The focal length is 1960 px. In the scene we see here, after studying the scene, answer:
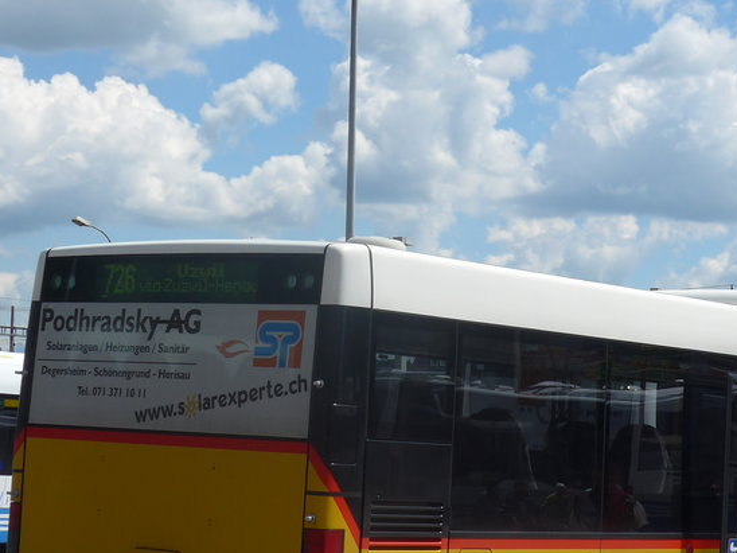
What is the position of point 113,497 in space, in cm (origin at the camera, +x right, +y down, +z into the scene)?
(-144, 125, 1116)

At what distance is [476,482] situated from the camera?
11.0 metres

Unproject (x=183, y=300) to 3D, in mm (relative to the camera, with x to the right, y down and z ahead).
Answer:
(-1036, 136, 11087)

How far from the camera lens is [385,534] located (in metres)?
10.5

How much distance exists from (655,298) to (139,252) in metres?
3.36

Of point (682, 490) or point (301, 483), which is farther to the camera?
point (682, 490)

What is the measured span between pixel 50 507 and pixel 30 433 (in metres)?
0.47

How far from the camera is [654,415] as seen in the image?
12363mm

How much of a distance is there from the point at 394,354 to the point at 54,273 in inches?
96.9

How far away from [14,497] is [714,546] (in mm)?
4524

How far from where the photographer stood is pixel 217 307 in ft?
35.6

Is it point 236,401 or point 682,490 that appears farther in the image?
point 682,490

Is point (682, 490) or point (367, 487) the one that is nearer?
point (367, 487)

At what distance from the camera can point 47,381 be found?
1171 centimetres

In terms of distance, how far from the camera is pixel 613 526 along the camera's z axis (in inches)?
473

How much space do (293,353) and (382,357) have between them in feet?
1.56

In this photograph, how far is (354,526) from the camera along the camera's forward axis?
10.3 m

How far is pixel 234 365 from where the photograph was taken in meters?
10.7

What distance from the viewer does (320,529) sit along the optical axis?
33.3 ft

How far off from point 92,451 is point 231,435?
1102mm

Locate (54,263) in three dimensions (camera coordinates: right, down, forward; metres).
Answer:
(-1.89, -0.08, 11.92)
